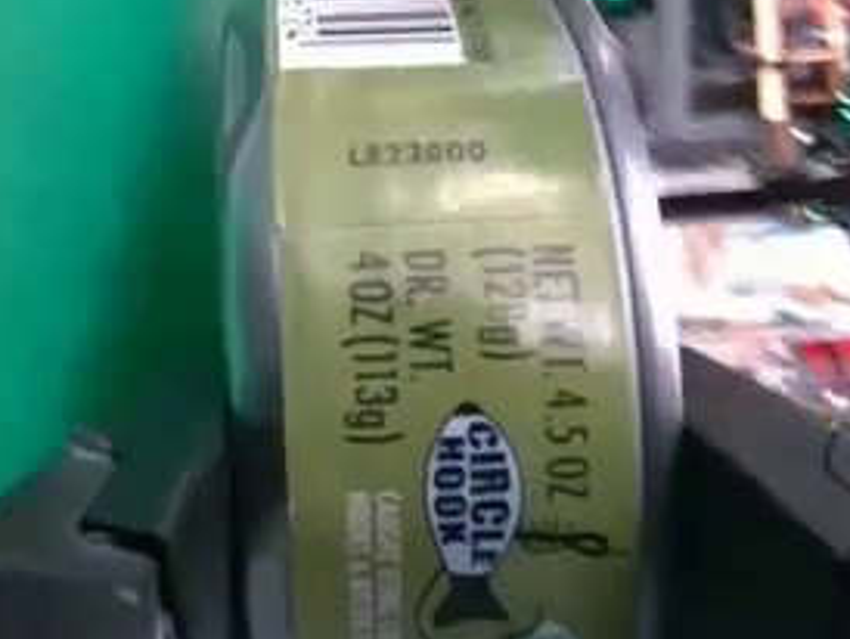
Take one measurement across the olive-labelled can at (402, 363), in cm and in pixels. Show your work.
True span ~ 3.4 cm
Edges: (233, 371), (673, 352)
Span in pixels = sqrt((673 - 233)**2 + (371 - 352)**2) = 440 px
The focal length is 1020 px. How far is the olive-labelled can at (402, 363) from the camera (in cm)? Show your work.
Distance from the camera = focal length * true span / span in pixels = 1020 * 3.4 / 440 = 7.9 cm
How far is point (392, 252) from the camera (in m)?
0.08
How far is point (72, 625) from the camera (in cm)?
5.1
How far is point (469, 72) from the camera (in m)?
0.09
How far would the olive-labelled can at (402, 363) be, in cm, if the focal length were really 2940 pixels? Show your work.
Distance from the camera = focal length * true span / span in pixels = 2940 * 3.4 / 440 = 22.7 cm
